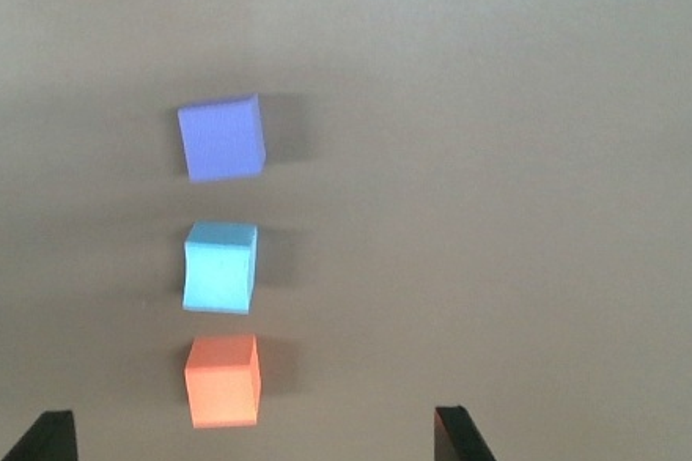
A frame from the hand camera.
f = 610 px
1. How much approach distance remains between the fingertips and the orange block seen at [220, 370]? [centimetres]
38.6 centimetres
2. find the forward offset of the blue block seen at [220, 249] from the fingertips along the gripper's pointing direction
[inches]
14.3 inches
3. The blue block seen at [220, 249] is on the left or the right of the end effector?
left
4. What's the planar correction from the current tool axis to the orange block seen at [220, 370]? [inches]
2.2 inches left, then 5.8 inches down
